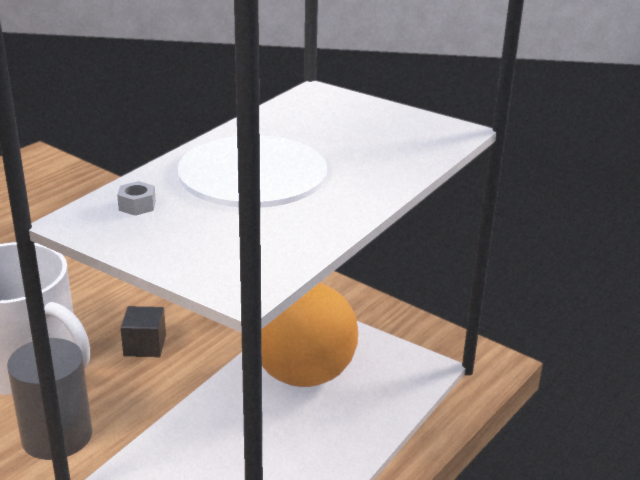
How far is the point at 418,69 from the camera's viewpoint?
3.702 m

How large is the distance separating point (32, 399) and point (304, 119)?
258 millimetres

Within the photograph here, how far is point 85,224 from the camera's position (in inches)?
19.97

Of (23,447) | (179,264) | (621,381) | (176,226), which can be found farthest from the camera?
(621,381)

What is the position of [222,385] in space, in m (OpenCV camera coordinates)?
(-0.073, 0.109, 0.703)

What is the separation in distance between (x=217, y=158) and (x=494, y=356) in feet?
1.004

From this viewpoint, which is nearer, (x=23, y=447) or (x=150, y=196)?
(x=150, y=196)

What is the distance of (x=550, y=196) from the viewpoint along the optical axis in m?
2.803

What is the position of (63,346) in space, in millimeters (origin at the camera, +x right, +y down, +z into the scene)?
(-175, 73, 640)

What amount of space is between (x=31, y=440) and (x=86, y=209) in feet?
0.658

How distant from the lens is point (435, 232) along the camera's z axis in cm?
260.2

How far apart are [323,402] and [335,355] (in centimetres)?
4.3

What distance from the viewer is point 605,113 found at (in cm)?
336.4

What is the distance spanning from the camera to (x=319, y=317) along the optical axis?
0.665m

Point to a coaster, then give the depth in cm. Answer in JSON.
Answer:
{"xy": [279, 171], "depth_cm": 55.9}

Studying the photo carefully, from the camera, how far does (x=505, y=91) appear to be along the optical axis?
2.001 ft

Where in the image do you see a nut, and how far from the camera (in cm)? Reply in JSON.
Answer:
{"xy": [136, 198], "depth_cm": 51.2}

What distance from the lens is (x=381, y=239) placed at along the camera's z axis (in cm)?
256.2

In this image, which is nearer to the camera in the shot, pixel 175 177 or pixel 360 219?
pixel 360 219
